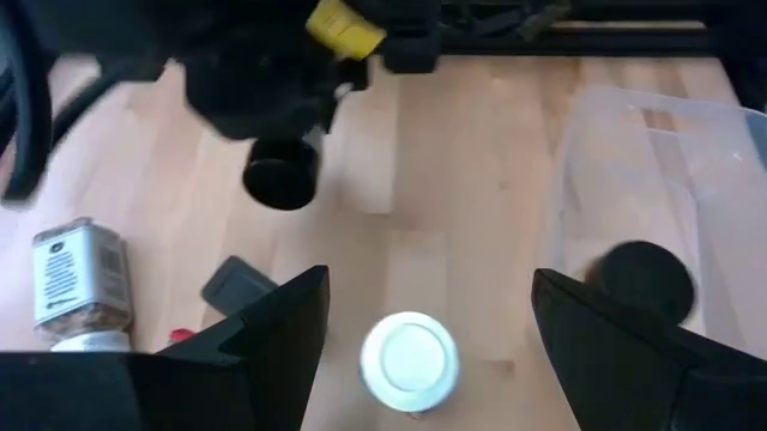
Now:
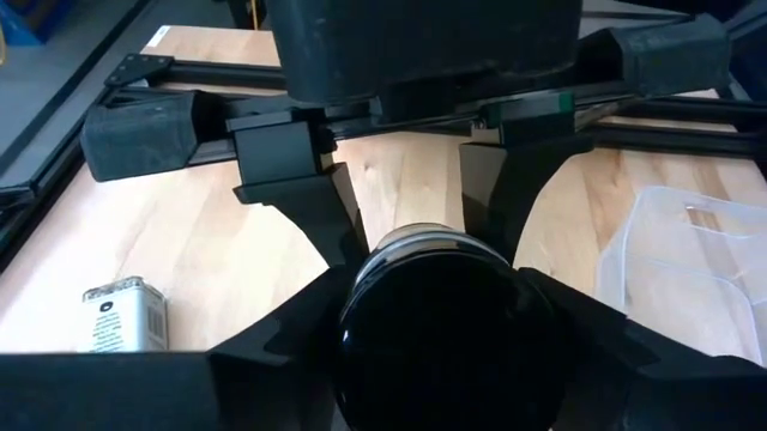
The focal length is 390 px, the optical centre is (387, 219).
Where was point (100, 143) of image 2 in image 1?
moved
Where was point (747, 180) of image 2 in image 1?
[709, 78]
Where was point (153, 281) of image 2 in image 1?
[108, 221]
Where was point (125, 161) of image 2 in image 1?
moved
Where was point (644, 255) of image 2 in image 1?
[595, 162]
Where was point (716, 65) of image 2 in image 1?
moved
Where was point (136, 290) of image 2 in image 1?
[85, 231]
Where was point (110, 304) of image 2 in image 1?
[61, 245]
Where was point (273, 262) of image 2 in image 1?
[225, 195]
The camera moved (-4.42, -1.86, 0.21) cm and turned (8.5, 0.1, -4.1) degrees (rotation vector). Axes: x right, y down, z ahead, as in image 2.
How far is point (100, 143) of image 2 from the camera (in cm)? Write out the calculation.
Match in image 1: it moved, so can't triangulate
Estimated depth ≈ 10.2 cm
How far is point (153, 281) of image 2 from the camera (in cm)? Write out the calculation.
Match in image 1: (108, 221)
Lens distortion: small
With the camera's turn undone = (108, 221) rotated by (-8.5, -0.1, 4.1) degrees = (103, 259)
Disparity in x = 103 − 153 = -50 px
Pixels from centre = 103 − 387 = -284 px
Depth = (focal length × move right − pixels from centre × move ahead) / disparity = (390 × (-4.42) − (-284) × 0.21) / (-50) = (-1723.8 − (-59.64)) / (-50) = -1664.16 / (-50) = 33.3 cm
